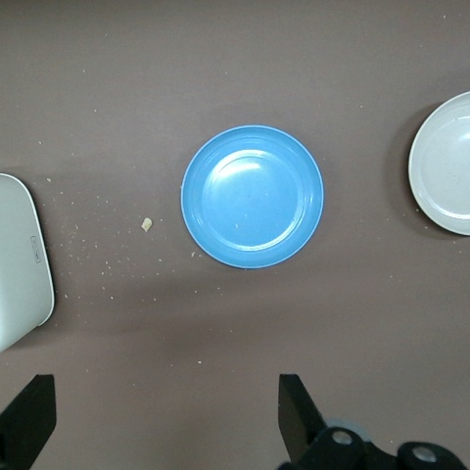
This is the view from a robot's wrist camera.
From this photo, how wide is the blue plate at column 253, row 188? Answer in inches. 7.8 in.
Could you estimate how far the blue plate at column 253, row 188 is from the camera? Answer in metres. 0.542 m.
